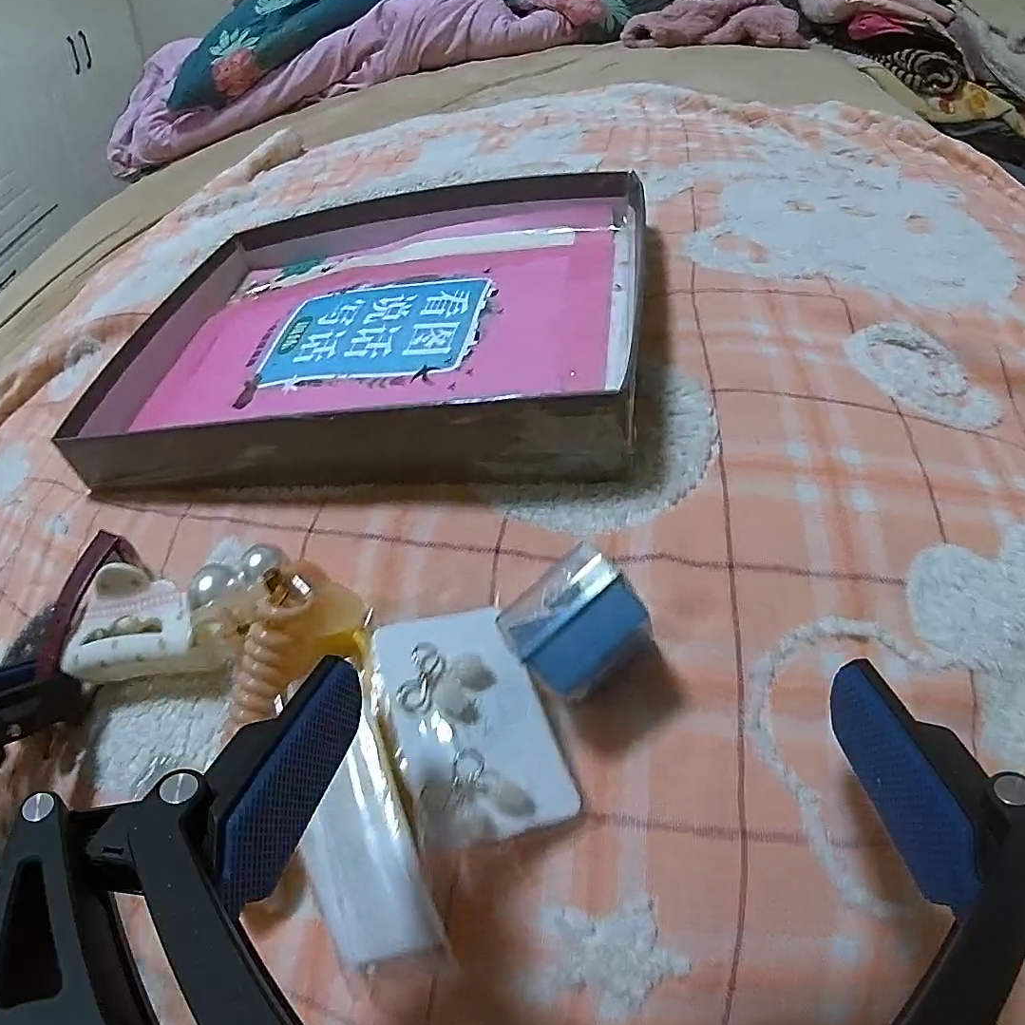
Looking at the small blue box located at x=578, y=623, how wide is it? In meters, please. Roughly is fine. About 0.03 meters
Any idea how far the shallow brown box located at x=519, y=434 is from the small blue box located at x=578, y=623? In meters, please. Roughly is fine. About 0.08 meters
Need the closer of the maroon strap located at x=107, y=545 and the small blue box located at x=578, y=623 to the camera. The small blue box
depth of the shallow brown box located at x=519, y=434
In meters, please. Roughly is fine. About 0.19 meters
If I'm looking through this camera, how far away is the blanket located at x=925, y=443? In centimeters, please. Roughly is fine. About 20 centimeters
